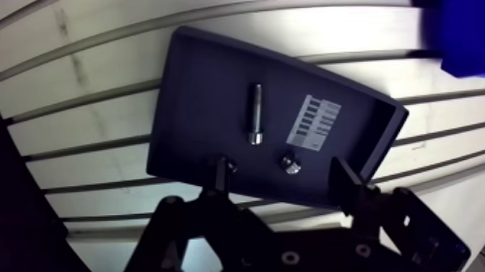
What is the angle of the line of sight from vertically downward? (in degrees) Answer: 31
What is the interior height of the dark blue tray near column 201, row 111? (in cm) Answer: 2.4
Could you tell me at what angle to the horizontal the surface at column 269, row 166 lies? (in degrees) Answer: 2
